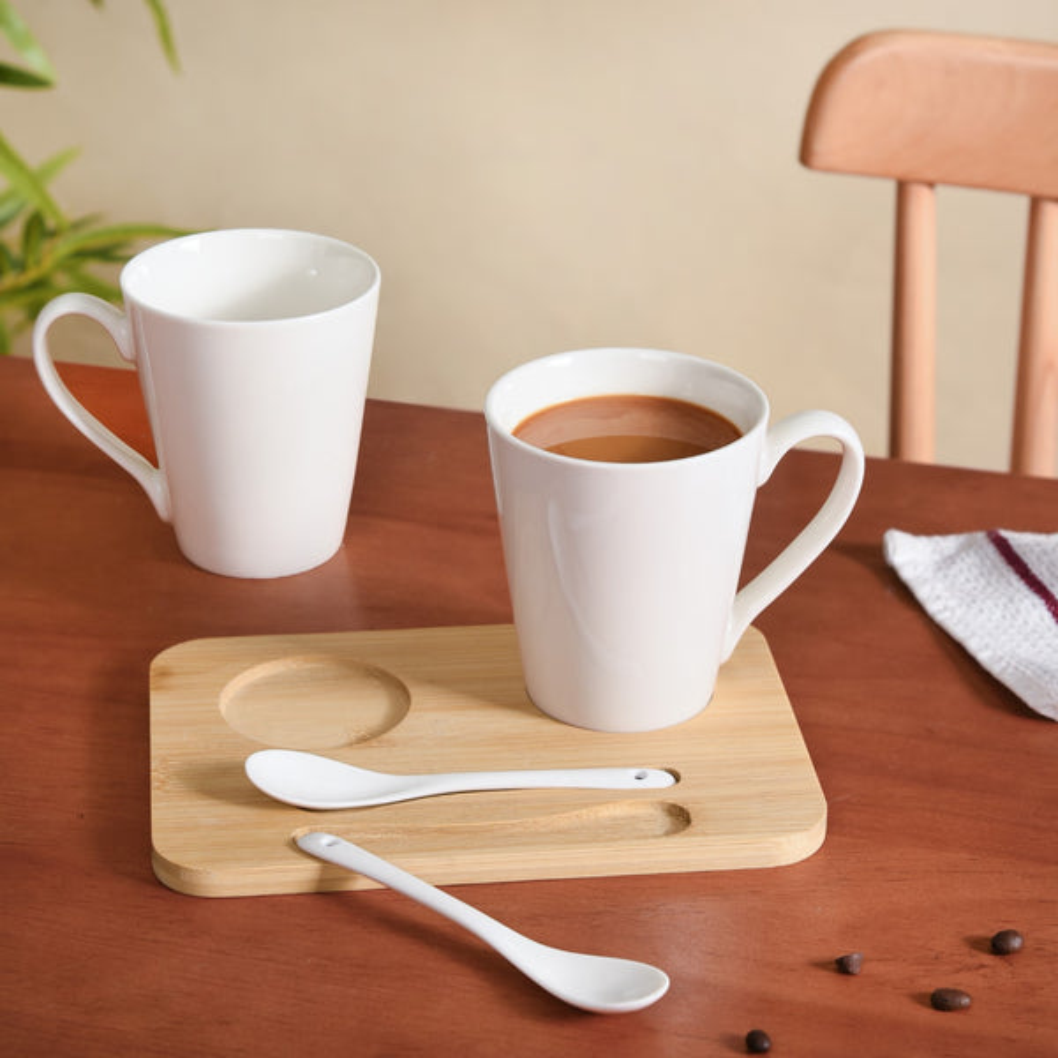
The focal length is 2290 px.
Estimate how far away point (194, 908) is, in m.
0.671
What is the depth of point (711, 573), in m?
0.716
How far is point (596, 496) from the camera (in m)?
0.687
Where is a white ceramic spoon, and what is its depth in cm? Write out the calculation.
Position in the image: (390, 789)
Opposite edges: (249, 778), (672, 782)
Size in the image = sqrt((672 - 249)^2 + (782 - 778)^2) = 423 px
Physical size ≈ 13.0 cm
Depth = focal length * physical size / size in the image = 2290 * 13.0 / 423 = 70.4 cm
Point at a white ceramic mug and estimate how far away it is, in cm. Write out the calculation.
Position in the image: (644, 540)
Opposite edges: (588, 727), (693, 357)
Size in the image = sqrt((693 - 588)^2 + (727 - 357)^2) = 385 px
Physical size ≈ 12.1 cm
Depth = focal length * physical size / size in the image = 2290 * 12.1 / 385 = 72.0 cm
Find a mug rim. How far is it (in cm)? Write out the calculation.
Position in the image: (600, 392)
Opposite edges: (487, 402), (769, 406)
Size in the image = sqrt((769 - 487)^2 + (406 - 402)^2) = 282 px
Physical size ≈ 8.9 cm
Depth = focal length * physical size / size in the image = 2290 * 8.9 / 282 = 72.3 cm
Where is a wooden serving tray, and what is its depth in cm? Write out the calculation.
Position in the image: (457, 730)
Opposite edges: (150, 746), (817, 783)
Size in the image = sqrt((817 - 150)^2 + (783 - 746)^2) = 668 px
Physical size ≈ 21.0 cm
Depth = focal length * physical size / size in the image = 2290 * 21.0 / 668 = 72.0 cm
